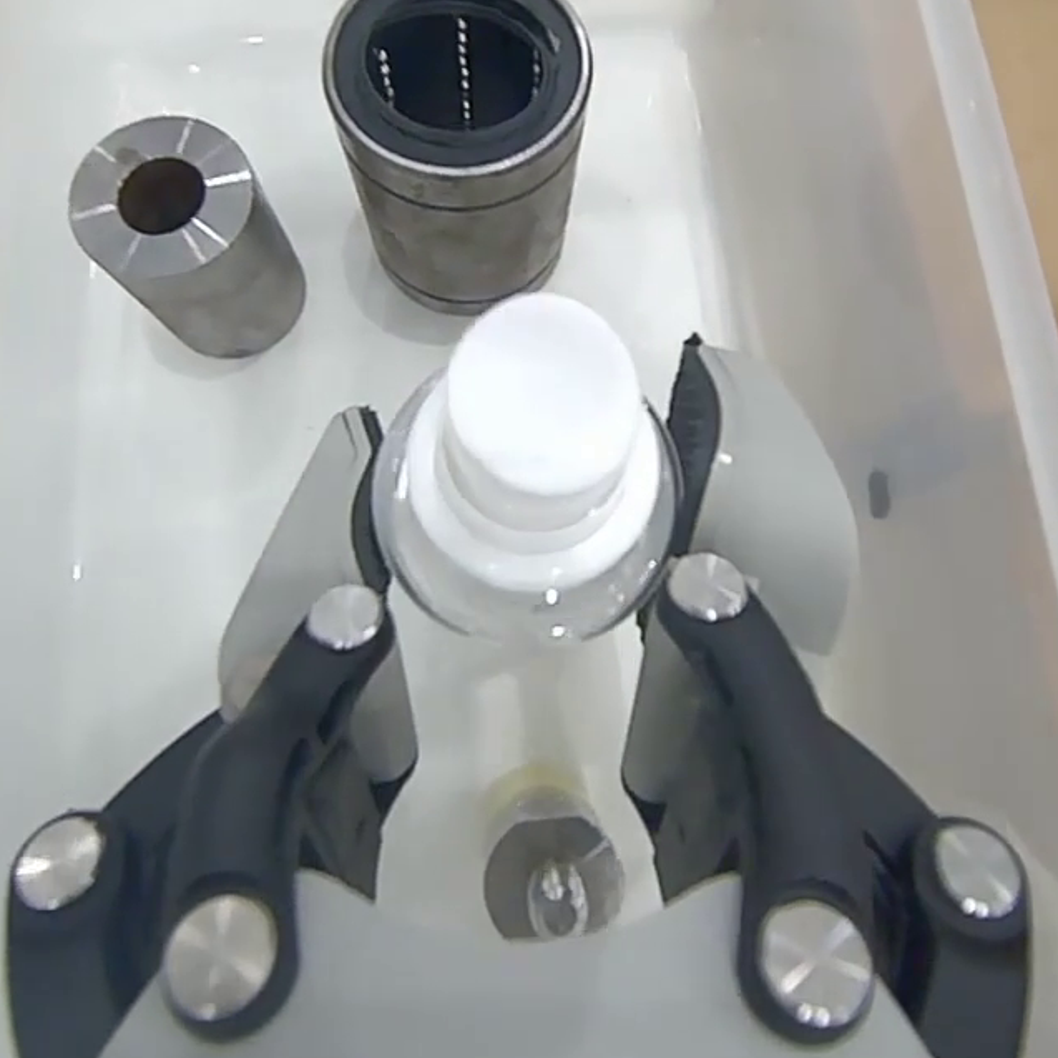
1. With x set to the small stubby metal cylinder located at (171, 216)'s center column, would img[:, :x] contain the dark grey cylindrical bearing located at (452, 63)'s center?
a: yes b: no
b
2. If the photo were rotated 90 degrees counterclockwise, would the small stubby metal cylinder located at (171, 216) appear below or above the white cap located at (533, 472)?
a: below b: above
a
3. A laser rangefinder at the camera fires one pulse that strikes both the white cap located at (533, 472) and the dark grey cylindrical bearing. Does the reflection off the white cap located at (533, 472) come back later?
a: no b: yes
a
